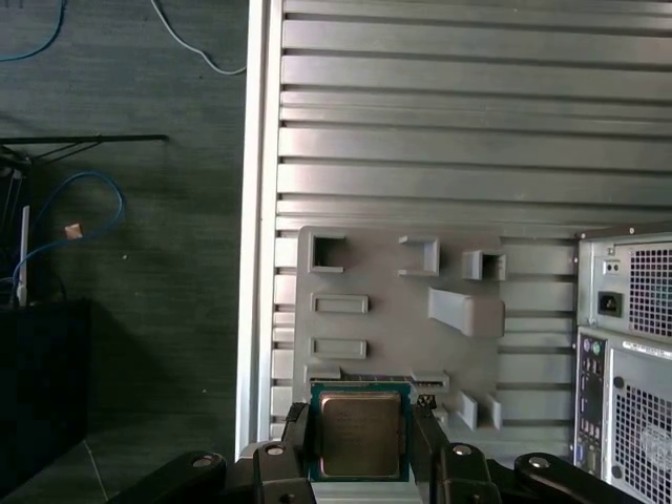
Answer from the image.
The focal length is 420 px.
Operator: What is the true 3D distance from the grey fixture plate at (389, 336) to the point at (204, 83) (centimetres)?
Robot: ~116.4 cm
Operator: What is the distance between the camera and the floor at (63, 210) (centimetres)?
Robot: ~128.7 cm
Operator: Report the depth value at the grey fixture plate at (389, 336). In centimetres, please.
Robot: ~44.2 cm
Operator: Estimate depth: the cpu at (359, 433). In centimetres, please.
Robot: ~15.0 cm
Operator: If I'm looking through this camera, how far away is the point at (216, 194) (centimetres)?
Robot: ~129.5 cm
Operator: Could you estimate how far the point at (284, 449) is from the camera (centimetres)?
Robot: ~11.1 cm
Operator: How far back from the lens is the point at (40, 429) (centimetres)?
Robot: ~105.6 cm
